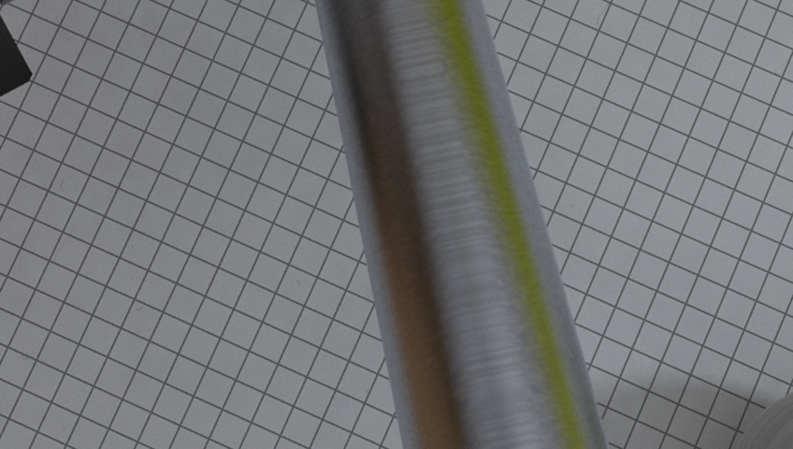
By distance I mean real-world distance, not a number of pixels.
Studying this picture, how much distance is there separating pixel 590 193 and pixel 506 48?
0.06 metres

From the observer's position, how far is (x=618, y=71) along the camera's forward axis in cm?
49.7

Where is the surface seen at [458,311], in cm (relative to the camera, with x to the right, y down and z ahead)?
(1.2, 1.7, 27.7)

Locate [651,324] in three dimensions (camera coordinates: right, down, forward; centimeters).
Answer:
(8.9, 3.5, 48.7)

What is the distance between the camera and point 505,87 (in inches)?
12.79

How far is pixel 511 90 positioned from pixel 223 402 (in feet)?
0.49

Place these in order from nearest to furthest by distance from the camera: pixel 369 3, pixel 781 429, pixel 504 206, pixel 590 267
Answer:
pixel 504 206 → pixel 369 3 → pixel 781 429 → pixel 590 267

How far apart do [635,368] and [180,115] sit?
0.18 m

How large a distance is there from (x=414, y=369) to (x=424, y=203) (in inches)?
1.41

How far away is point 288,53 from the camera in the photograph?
1.635ft

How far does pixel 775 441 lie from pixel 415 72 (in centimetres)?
19.2

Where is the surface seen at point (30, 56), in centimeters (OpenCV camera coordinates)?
(-13.0, -6.0, 49.8)

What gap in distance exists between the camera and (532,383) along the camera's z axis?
10.55 inches

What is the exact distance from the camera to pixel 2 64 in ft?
1.22

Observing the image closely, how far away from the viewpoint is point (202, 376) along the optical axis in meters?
0.49

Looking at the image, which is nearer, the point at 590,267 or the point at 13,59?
the point at 13,59

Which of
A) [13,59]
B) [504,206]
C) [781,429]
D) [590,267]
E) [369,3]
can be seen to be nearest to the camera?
[504,206]

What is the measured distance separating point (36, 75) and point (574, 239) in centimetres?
19.9

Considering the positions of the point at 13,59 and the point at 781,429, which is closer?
the point at 13,59

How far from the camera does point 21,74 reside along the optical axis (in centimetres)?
37.8

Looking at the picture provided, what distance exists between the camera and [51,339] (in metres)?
0.49

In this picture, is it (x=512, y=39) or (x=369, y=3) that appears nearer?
(x=369, y=3)

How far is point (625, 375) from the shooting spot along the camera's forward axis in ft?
1.59
